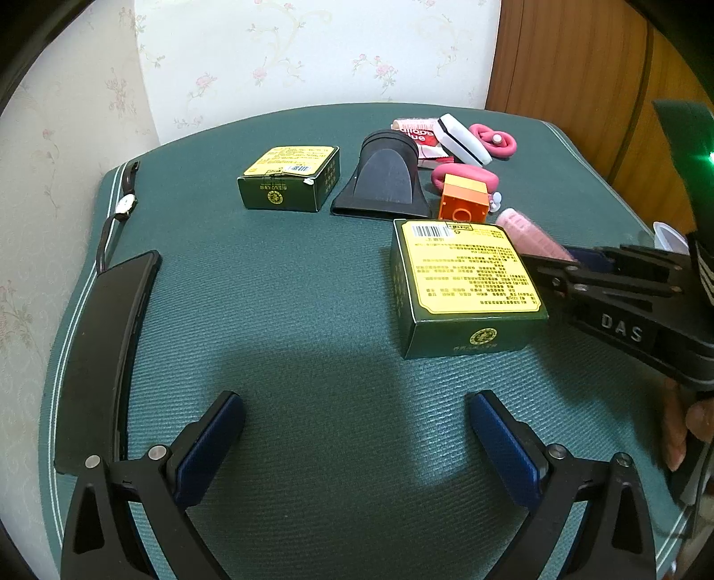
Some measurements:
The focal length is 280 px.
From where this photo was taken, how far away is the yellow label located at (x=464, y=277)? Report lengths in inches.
4.3 inches.
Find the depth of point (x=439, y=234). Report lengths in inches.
4.9 inches.
